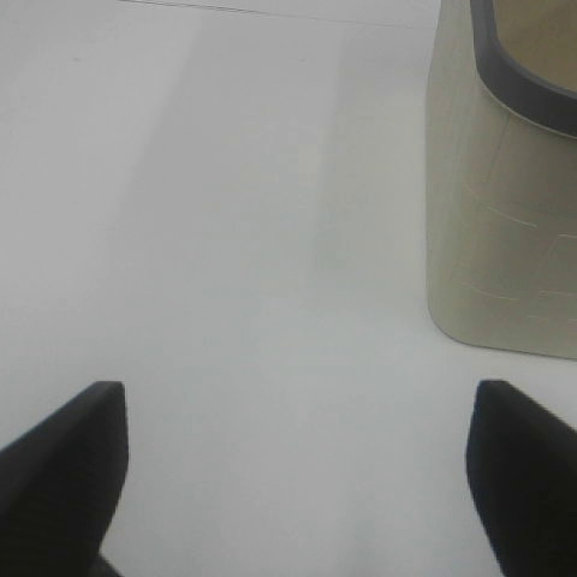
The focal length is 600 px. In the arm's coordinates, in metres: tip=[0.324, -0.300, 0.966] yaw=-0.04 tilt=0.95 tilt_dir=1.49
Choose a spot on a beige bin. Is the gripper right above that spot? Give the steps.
Beige bin: pixel (551, 215)
Spot straight below the gripper: below the picture
Gap right in the picture ≈ 0.141 m
Gap up in the picture ≈ 0.152 m
Picture right, in the arm's axes = (cos(yaw), sin(yaw)) = (cos(-0.04), sin(-0.04)) = (0.999, -0.040)
Picture up, in the arm's axes = (-sin(yaw), cos(yaw)) = (0.040, 0.999)
Move = gap right * picture right + gap up * picture up = 0.141 * (0.999, -0.040) + 0.152 * (0.040, 0.999) = (0.147, 0.146) m
New position = tip + move = (0.324, -0.300) + (0.147, 0.146) = (0.471, -0.154) m
Distance to move = sqrt(0.147^2 + 0.146^2) = 0.207 m
Lined up (within 0.02 m)? 0.207 >= 0.02, so no
